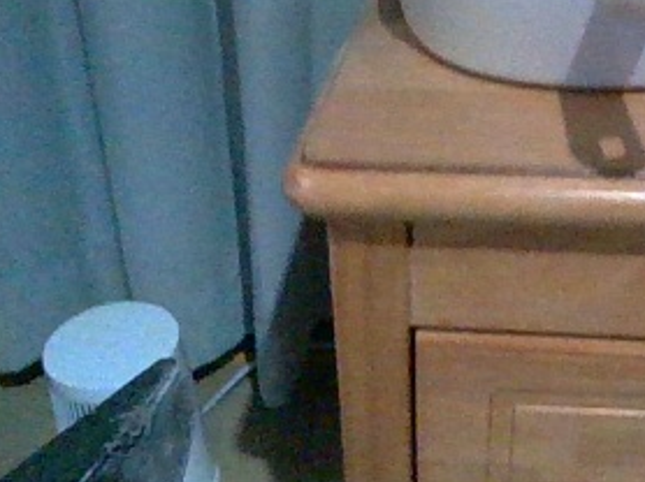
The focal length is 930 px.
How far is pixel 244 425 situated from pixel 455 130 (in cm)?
58.7

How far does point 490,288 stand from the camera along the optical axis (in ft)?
1.372

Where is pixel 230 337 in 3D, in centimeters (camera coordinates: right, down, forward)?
(-8.6, 9.3, 93.5)

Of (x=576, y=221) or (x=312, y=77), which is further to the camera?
(x=312, y=77)

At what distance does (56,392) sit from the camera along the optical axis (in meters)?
0.788

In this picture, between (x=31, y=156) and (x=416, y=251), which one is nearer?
(x=416, y=251)

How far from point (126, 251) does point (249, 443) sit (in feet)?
0.723

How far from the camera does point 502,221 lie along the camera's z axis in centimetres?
38.4

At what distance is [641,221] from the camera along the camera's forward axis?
14.51 inches

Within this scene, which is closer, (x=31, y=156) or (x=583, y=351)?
(x=583, y=351)

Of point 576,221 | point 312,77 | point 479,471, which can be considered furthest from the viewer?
point 312,77

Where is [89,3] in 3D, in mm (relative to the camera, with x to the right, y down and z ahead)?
(-176, -183, 739)

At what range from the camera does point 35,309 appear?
36.69 inches

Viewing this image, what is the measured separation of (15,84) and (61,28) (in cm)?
6.1

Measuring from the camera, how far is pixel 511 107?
43.7 centimetres

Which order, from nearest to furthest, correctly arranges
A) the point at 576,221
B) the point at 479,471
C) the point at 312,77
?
the point at 576,221 < the point at 479,471 < the point at 312,77

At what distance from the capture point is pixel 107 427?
0.305ft

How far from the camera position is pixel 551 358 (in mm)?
437

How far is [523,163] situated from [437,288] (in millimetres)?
72

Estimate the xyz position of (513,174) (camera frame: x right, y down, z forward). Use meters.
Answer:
(0.081, -0.028, 0.386)

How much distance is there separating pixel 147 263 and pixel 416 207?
511mm

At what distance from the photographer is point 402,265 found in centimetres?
41.3

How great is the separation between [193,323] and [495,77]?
0.512m
